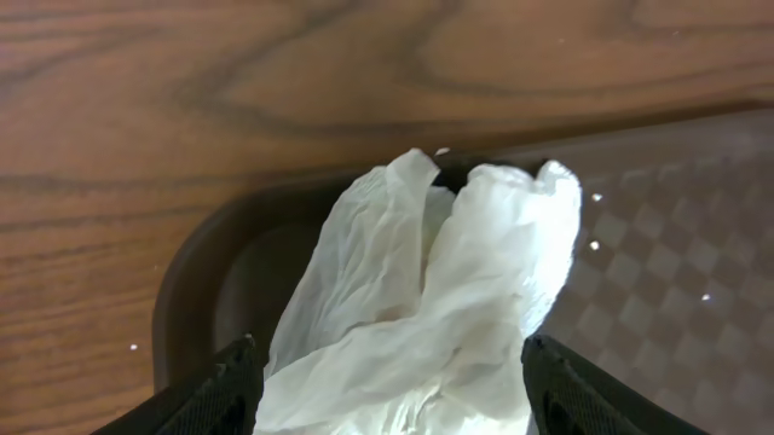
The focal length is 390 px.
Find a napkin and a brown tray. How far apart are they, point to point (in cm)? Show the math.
Napkin: at (423, 303), depth ≈ 12.0 cm
Brown tray: at (677, 243), depth ≈ 16.4 cm
Difference in the image plane ≈ 11.2 cm
Depth difference = 16.4 − 12.0 = 4.4 cm
Total distance = √(difference in the image plane² + depth difference²) = √(11.2² + 4.4²) = 12.0 cm
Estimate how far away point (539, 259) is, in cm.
12.9
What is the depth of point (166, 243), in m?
0.159
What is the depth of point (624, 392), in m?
0.065
